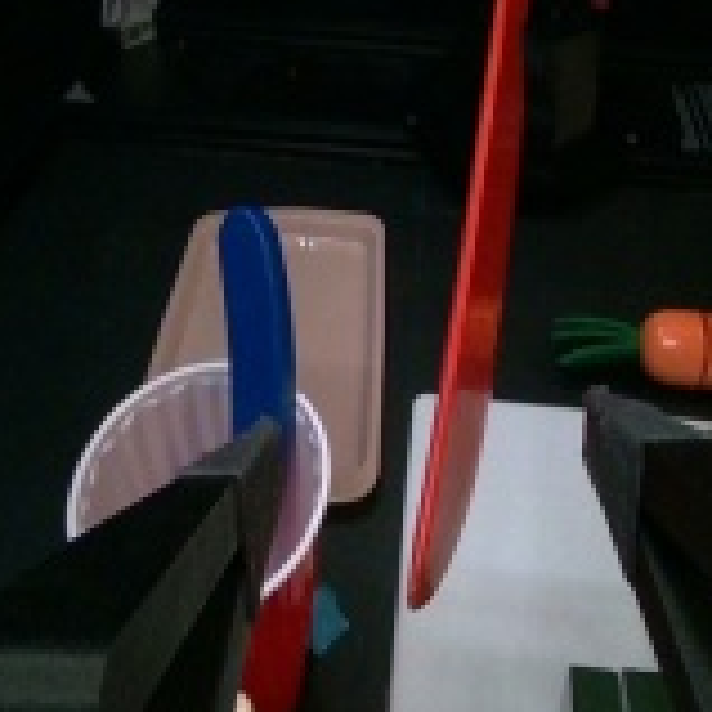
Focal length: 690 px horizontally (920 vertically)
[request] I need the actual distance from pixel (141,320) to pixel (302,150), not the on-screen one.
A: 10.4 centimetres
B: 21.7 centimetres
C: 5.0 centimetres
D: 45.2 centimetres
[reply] B
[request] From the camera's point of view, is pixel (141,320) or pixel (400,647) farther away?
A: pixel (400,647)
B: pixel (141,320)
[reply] B
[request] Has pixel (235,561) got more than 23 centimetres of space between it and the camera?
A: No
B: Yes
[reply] A
